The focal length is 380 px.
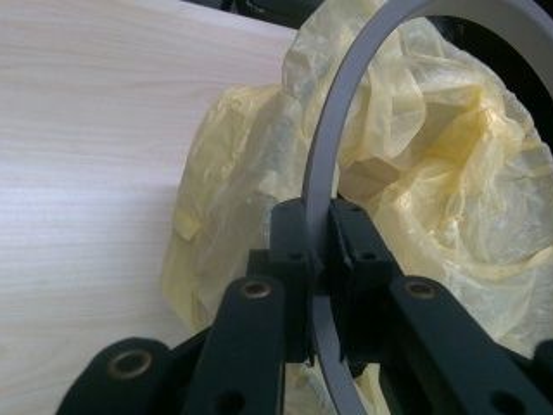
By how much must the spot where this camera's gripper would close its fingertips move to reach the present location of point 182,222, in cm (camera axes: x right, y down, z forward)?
(-6.2, 0.1, 9.2)

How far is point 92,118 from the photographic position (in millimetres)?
349

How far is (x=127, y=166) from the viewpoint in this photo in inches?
14.01

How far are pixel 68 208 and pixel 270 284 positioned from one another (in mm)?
311

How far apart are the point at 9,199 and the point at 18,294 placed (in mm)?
78

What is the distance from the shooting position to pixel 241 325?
6.2cm

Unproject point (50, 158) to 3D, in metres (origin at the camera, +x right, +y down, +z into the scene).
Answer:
(-0.197, -0.043, 0.328)

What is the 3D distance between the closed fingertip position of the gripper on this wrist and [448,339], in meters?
0.059

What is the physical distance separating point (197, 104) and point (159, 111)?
42 millimetres

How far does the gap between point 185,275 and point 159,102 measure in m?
0.234

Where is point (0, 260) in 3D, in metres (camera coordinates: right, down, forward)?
(-0.219, 0.042, 0.298)

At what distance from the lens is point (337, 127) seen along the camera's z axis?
0.106 meters

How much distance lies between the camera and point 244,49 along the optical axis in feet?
1.443

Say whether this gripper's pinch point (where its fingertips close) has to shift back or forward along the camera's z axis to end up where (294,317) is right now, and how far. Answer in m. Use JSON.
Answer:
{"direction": "back", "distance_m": 0.033}

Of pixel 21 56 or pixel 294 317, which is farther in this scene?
pixel 21 56

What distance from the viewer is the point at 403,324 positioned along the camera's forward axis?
6.6 cm

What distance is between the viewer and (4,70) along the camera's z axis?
324 mm

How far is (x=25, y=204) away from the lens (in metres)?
0.313

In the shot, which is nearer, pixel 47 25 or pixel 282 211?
pixel 282 211

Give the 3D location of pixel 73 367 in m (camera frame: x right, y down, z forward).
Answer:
(-0.167, 0.131, 0.308)

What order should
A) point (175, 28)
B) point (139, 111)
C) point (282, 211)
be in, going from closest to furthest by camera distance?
point (282, 211) < point (139, 111) < point (175, 28)

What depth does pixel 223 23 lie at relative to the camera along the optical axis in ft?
1.422

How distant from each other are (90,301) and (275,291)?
30.4cm

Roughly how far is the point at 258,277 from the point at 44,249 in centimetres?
30.5

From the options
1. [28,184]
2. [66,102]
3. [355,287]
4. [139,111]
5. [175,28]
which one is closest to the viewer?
[355,287]

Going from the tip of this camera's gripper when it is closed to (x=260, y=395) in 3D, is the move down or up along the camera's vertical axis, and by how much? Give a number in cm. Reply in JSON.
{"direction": "down", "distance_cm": 1.7}

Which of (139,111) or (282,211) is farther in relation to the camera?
(139,111)
